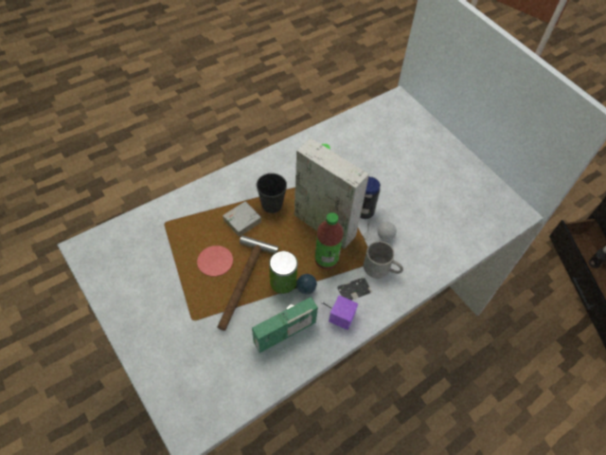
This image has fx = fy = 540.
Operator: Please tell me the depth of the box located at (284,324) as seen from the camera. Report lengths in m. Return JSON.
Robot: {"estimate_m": 1.33}
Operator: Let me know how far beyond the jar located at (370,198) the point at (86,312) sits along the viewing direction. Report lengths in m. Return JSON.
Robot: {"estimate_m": 0.67}
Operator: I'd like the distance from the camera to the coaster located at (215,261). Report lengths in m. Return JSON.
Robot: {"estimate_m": 1.52}
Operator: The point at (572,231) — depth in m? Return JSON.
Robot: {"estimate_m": 2.46}
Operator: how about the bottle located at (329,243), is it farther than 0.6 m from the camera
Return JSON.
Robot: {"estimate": true}
